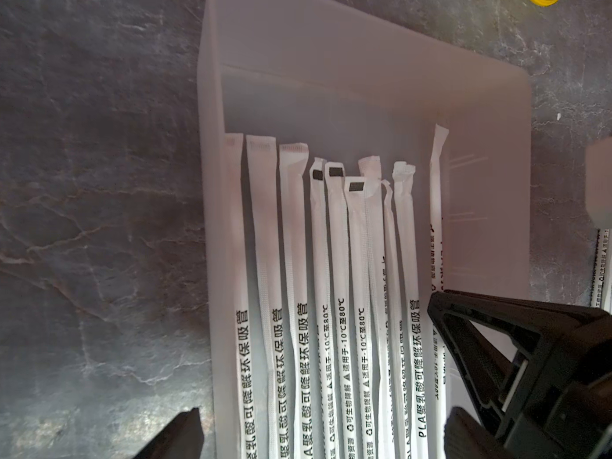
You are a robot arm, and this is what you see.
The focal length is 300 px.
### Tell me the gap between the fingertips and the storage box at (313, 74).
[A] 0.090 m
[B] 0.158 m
B

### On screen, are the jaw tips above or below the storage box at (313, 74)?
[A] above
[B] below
B

